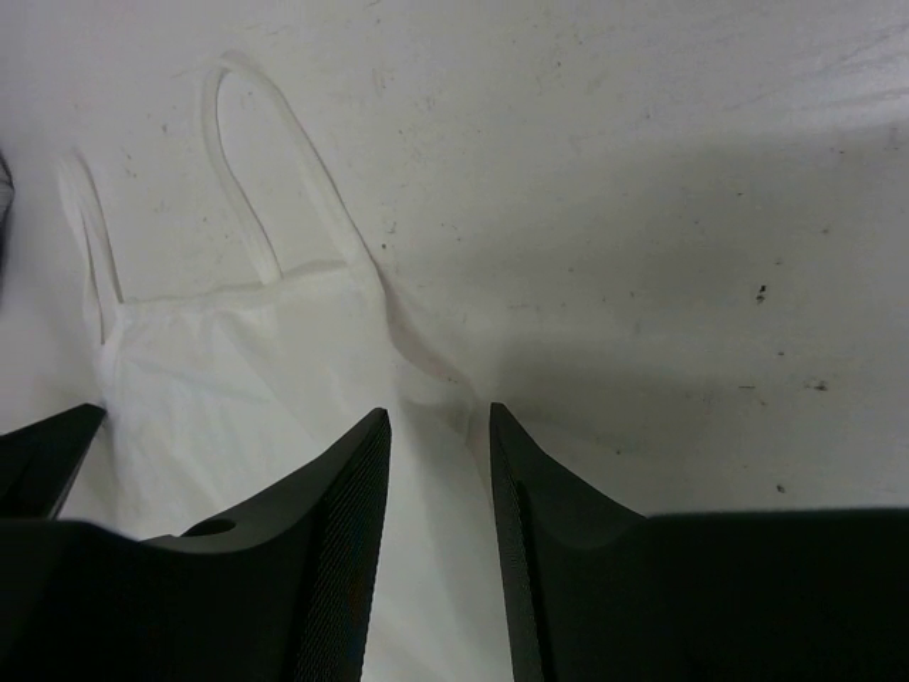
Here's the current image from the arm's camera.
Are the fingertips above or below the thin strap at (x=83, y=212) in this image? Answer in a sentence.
The fingertips appear below the thin strap at (x=83, y=212) in the image.

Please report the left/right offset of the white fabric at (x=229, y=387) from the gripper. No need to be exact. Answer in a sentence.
I'd say 10 cm to the left.

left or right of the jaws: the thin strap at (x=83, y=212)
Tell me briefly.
left

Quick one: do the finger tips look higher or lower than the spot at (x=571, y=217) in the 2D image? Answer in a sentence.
The finger tips are lower in the 2D image.

